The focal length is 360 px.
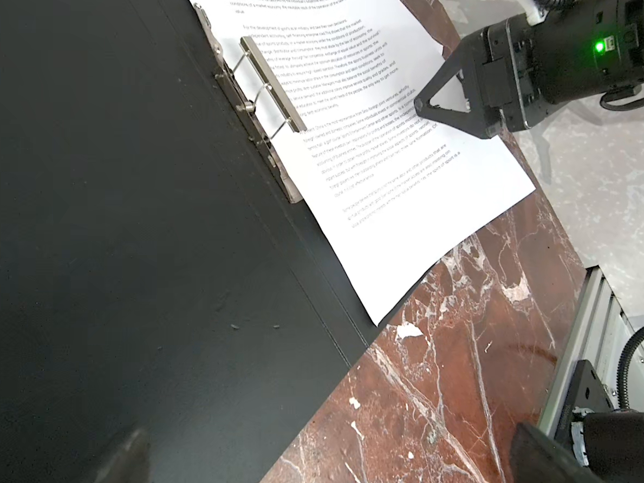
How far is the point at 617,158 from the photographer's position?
511 millimetres

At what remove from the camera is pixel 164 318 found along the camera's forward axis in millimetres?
180

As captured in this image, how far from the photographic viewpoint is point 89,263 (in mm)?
168

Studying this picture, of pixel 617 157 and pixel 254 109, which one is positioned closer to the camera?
pixel 254 109

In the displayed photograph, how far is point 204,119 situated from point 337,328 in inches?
5.93

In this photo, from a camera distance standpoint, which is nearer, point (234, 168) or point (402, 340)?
point (234, 168)

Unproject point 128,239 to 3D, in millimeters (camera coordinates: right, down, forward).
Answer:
(-95, -1, 181)

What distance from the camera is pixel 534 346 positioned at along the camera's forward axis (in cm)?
38.2

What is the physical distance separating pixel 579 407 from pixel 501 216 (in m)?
0.20

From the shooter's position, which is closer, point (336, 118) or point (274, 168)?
point (274, 168)

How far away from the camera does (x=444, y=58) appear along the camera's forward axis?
485 mm

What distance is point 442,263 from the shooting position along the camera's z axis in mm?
334

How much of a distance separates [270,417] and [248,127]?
0.556ft

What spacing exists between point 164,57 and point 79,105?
6.3 centimetres

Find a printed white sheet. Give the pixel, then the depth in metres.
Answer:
(372, 165), 0.316 metres

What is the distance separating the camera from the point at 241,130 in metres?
0.24

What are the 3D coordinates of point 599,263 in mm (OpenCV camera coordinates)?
(442, 32, 571)

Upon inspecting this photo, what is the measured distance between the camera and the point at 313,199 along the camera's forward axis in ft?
0.86
